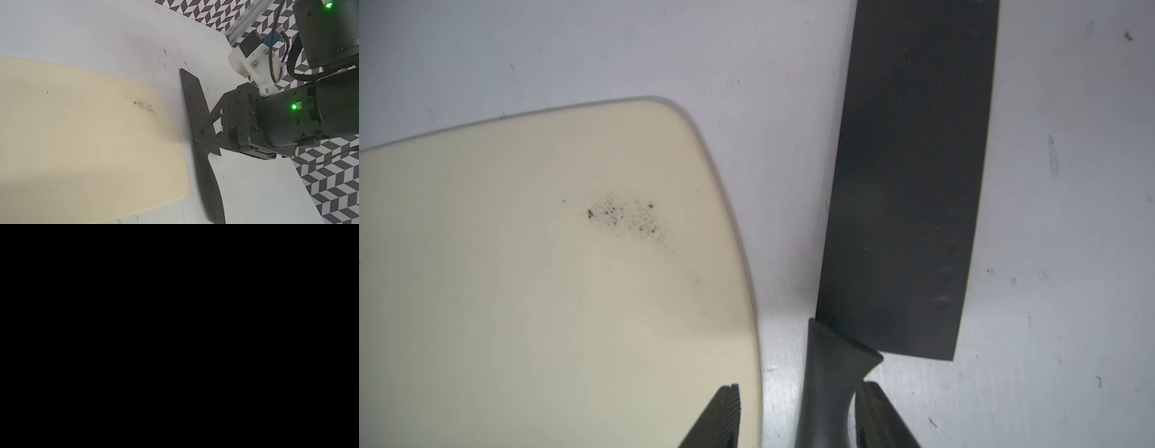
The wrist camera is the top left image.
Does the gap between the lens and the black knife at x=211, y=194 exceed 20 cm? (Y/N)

Y

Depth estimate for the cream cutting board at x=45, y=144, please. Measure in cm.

24.5

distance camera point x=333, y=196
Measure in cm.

69.5

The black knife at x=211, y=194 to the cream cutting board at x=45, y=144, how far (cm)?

25.7

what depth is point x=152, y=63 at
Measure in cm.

49.3

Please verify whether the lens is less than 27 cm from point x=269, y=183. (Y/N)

N

